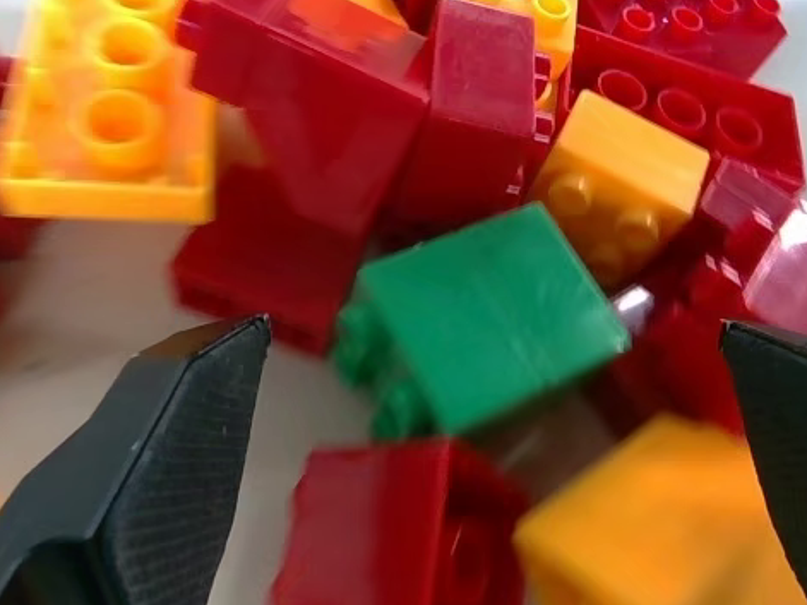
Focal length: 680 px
the green block at (461, 326) width, estimated ... 32 mm.
the green block at (461, 326) distance from lens ... 110 mm.
object length the green block at (461, 326) ... 46 mm.
